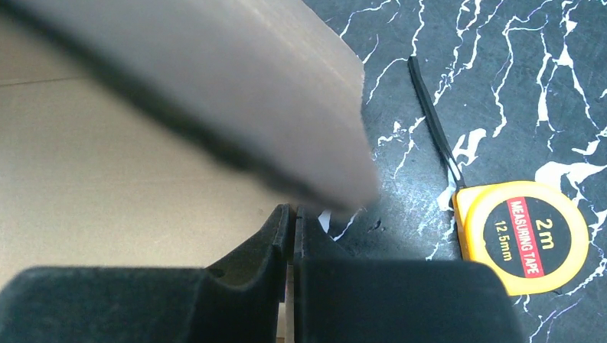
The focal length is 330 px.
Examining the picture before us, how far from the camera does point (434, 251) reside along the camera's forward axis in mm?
188

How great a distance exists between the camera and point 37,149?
0.786ft

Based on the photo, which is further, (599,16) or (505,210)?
(599,16)

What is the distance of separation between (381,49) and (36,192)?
0.850 feet

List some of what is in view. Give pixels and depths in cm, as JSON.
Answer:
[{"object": "thin black strap", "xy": [433, 124], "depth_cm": 19.2}, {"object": "tape measure", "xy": [521, 234], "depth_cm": 16.1}]

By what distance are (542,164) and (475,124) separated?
4.2 centimetres

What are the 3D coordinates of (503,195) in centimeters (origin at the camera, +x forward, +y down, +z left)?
(16.4, 1.2, -10.1)

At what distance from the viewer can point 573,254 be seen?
0.155 meters

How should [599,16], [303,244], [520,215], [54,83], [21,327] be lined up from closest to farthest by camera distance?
[21,327], [303,244], [520,215], [599,16], [54,83]

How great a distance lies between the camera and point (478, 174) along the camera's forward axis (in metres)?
0.188

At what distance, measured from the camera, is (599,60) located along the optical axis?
0.597ft

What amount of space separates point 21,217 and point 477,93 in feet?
1.044

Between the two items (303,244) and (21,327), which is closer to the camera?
(21,327)

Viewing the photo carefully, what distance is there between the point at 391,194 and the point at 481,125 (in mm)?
66

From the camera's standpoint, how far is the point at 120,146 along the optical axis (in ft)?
0.753

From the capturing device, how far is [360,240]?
0.197 meters

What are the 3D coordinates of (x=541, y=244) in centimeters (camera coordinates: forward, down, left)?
(15.8, 3.6, -11.7)

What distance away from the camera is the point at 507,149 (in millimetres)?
186
